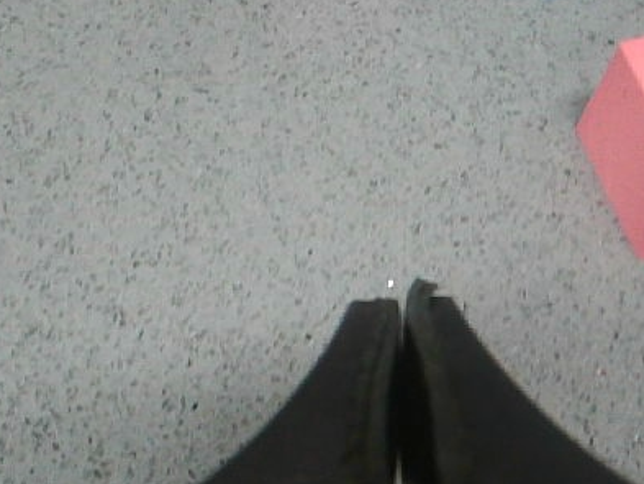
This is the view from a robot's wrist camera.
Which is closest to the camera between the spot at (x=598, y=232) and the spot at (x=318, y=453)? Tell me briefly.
The spot at (x=318, y=453) is the nearer one.
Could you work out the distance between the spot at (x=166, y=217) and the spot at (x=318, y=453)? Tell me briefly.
It comes to 24.1 centimeters.
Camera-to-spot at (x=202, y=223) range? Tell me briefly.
I'd say 30.9 centimeters.
